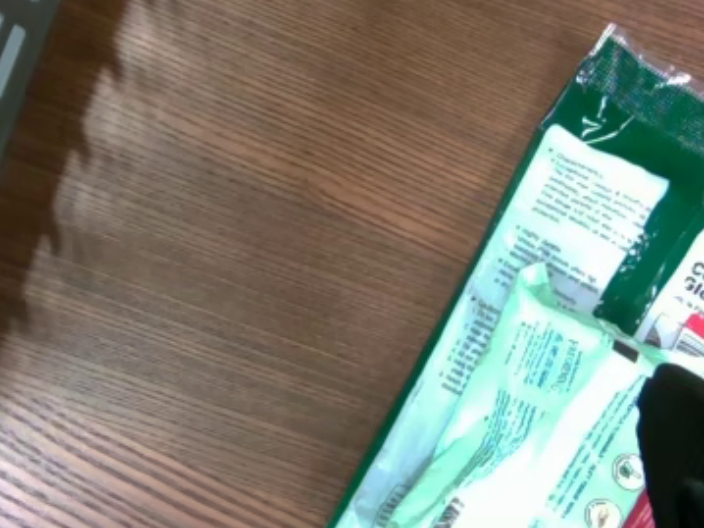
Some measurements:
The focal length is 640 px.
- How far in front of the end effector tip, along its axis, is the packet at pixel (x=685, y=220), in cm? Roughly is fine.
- ~15 centimetres
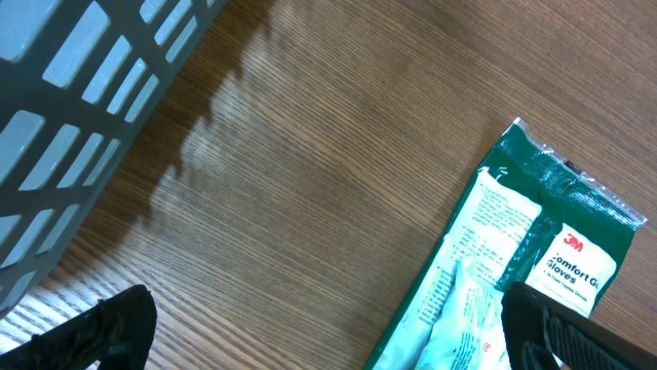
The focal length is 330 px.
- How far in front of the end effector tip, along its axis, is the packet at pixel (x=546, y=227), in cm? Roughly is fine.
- ~13 centimetres
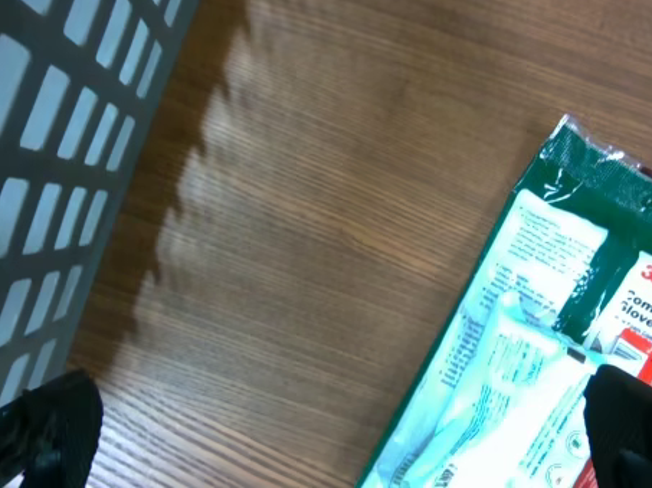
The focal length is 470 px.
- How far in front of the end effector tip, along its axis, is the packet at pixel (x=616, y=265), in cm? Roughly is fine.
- ~15 centimetres
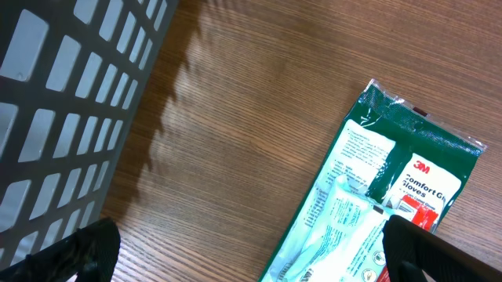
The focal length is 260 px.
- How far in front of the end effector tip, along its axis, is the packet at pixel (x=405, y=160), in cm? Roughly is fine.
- ~15 centimetres
